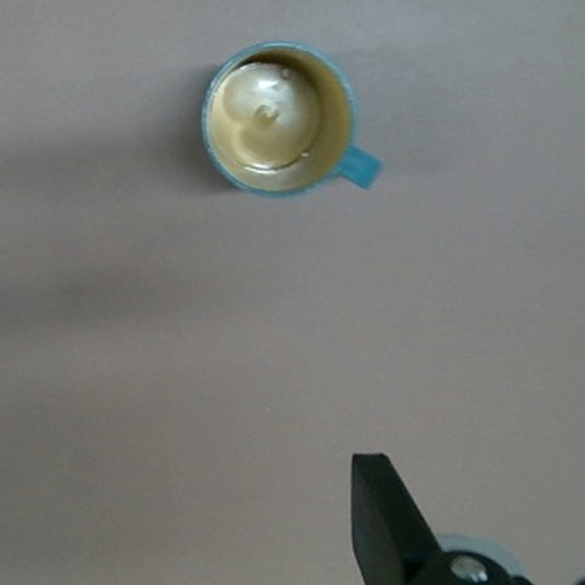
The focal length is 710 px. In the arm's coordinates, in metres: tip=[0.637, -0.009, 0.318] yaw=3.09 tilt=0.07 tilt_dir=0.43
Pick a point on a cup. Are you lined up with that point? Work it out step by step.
Cup: at (278, 102)
Going straight down, the gripper lands at: (199, 232)
Error right in the image ≈ 0.055 m
Error up in the image ≈ 0.086 m
Image right, in the arm's axes = (cos(yaw), sin(yaw)) = (cos(3.09), sin(3.09)) = (-0.999, 0.052)
Image up, in the arm's axes = (-sin(yaw), cos(yaw)) = (-0.052, -0.999)
Move = error right * image right + error up * image up = 0.055 * (-0.999, 0.052) + 0.086 * (-0.052, -0.999) = (-0.059, -0.083) m
New position = tip + move = (0.637, -0.009) + (-0.059, -0.083) = (0.578, -0.092) m
Distance to move = sqrt((-0.059)^2 + (-0.083)^2) = 0.102 m
Lined up (within 0.02 m)? 0.102 >= 0.02, so no
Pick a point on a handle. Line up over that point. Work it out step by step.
Handle: at (358, 166)
Going straight down, the gripper lands at: (199, 232)
Error right in the image ≈ 0.102 m
Error up in the image ≈ 0.046 m
Image right, in the arm's axes = (cos(yaw), sin(yaw)) = (cos(3.09), sin(3.09)) = (-0.999, 0.052)
Image up, in the arm's axes = (-sin(yaw), cos(yaw)) = (-0.052, -0.999)
Move = error right * image right + error up * image up = 0.102 * (-0.999, 0.052) + 0.046 * (-0.052, -0.999) = (-0.104, -0.041) m
New position = tip + move = (0.637, -0.009) + (-0.104, -0.041) = (0.533, -0.050) m
Distance to move = sqrt((-0.104)^2 + (-0.041)^2) = 0.112 m
Lined up before the move (within 0.02 m)? 0.112 >= 0.02, so no
